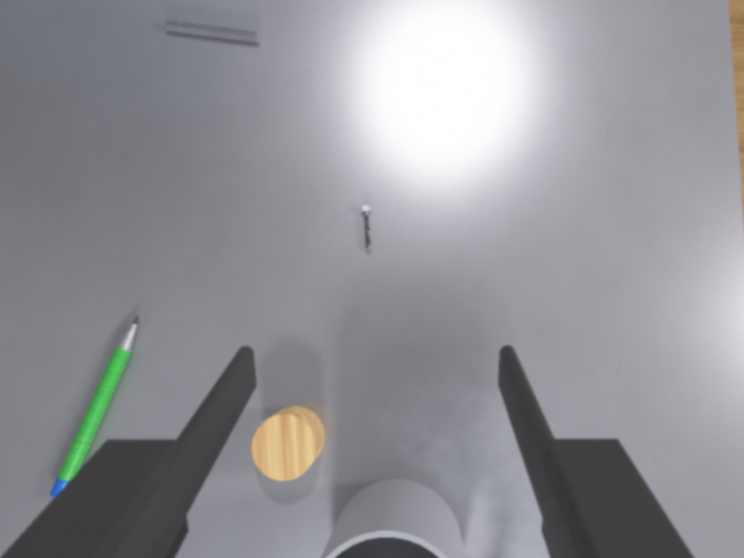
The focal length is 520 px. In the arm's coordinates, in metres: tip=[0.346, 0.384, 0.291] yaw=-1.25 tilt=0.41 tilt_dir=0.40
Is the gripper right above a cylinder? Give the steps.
Cylinder: at (287, 443)
Going straight down, the gripper lands at: (402, 343)
Gap right in the image ≈ -0.072 m
Gap up in the image ≈ -0.061 m
Image right, in the arm's axes = (cos(yaw), sin(yaw)) = (cos(-1.25), sin(-1.25)) = (0.315, -0.949)
Image up, in the arm's axes = (-sin(yaw), cos(yaw)) = (0.949, 0.315)
Move = gap right × image right + gap up × image up = -0.072 × (0.315, -0.949) + (-0.061) × (0.949, 0.315) = (-0.081, 0.049) m
Goal = tip + move = (0.346, 0.384) + (-0.081, 0.049) = (0.265, 0.433) m
Distance to move = √((-0.081)² + 0.049²) = 0.095 m
Lined up (within 0.02 m)? 0.095 ≥ 0.02, so no
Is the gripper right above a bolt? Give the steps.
Bolt: at (365, 212)
Going straight down, the gripper lands at: (402, 343)
Gap right in the image ≈ -0.027 m
Gap up in the image ≈ 0.094 m
Image right, in the arm's axes = (cos(yaw), sin(yaw)) = (cos(-1.25), sin(-1.25)) = (0.315, -0.949)
Image up, in the arm's axes = (-sin(yaw), cos(yaw)) = (0.949, 0.315)
Move = gap right × image right + gap up × image up = -0.027 × (0.315, -0.949) + 0.094 × (0.949, 0.315) = (0.081, 0.055) m
Goal = tip + move = (0.346, 0.384) + (0.081, 0.055) = (0.427, 0.439) m
Distance to move = √(0.081² + 0.055²) = 0.098 m
Lined up (within 0.02 m)? 0.098 ≥ 0.02, so no
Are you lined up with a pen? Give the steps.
Pen: at (95, 410)
Going straight down, the gripper lands at: (402, 343)
Gap right in the image ≈ -0.212 m
Gap up in the image ≈ -0.044 m
Image right, in the arm's axes = (cos(yaw), sin(yaw)) = (cos(-1.25), sin(-1.25)) = (0.315, -0.949)
Image up, in the arm's axes = (-sin(yaw), cos(yaw)) = (0.949, 0.315)
Move = gap right × image right + gap up × image up = -0.212 × (0.315, -0.949) + (-0.044) × (0.949, 0.315) = (-0.109, 0.187) m
Goal = tip + move = (0.346, 0.384) + (-0.109, 0.187) = (0.237, 0.571) m
Distance to move = √((-0.109)² + 0.187²) = 0.216 m
Lined up (within 0.02 m)? 0.216 ≥ 0.02, so no
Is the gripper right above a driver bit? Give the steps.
Driver bit: at (213, 30)
Going straight down, the gripper lands at: (402, 343)
Gap right in the image ≈ -0.142 m
Gap up in the image ≈ 0.235 m
Image right, in the arm's axes = (cos(yaw), sin(yaw)) = (cos(-1.25), sin(-1.25)) = (0.315, -0.949)
Image up, in the arm's axes = (-sin(yaw), cos(yaw)) = (0.949, 0.315)
Move = gap right × image right + gap up × image up = -0.142 × (0.315, -0.949) + 0.235 × (0.949, 0.315) = (0.178, 0.209) m
Goal = tip + move = (0.346, 0.384) + (0.178, 0.209) = (0.524, 0.593) m
Distance to move = √(0.178² + 0.209²) = 0.275 m
Lined up (within 0.02 m)? 0.275 ≥ 0.02, so no
